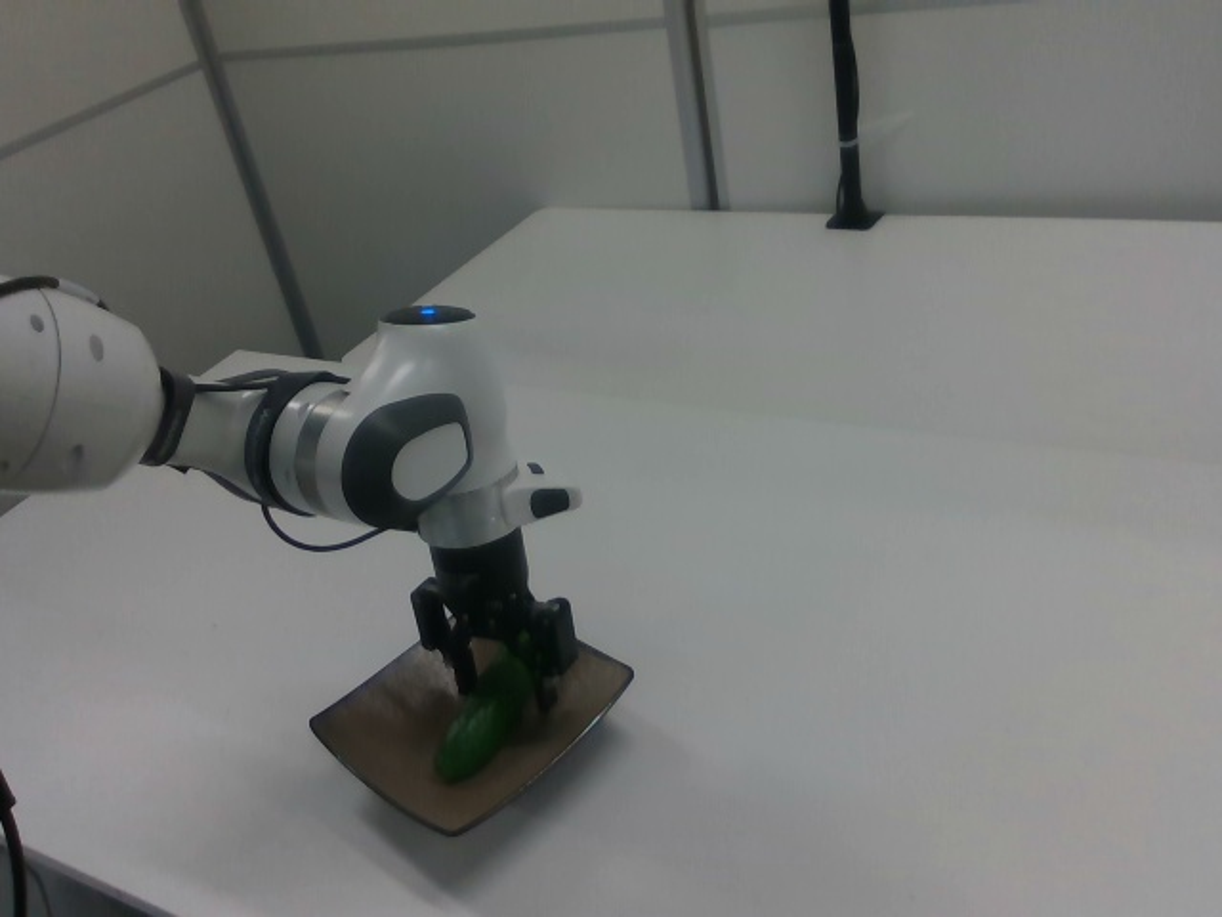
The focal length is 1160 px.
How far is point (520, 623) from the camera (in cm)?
93.0
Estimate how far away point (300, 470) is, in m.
0.78
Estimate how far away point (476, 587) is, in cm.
90.1
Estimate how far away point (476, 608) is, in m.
0.94
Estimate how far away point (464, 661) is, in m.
0.99
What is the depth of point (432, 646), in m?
0.99
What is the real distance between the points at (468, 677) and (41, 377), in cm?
52.1
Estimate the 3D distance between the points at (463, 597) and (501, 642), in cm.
6.6
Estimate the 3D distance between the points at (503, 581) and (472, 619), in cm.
6.0
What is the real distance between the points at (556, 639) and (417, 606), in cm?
13.4
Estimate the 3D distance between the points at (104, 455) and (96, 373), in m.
0.04
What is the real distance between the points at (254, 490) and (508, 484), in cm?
18.4
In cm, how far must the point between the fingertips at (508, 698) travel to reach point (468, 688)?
3.8
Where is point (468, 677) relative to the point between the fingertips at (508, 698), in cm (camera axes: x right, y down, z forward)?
-3.6, -1.6, 1.0
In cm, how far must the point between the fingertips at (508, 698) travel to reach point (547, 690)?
5.1
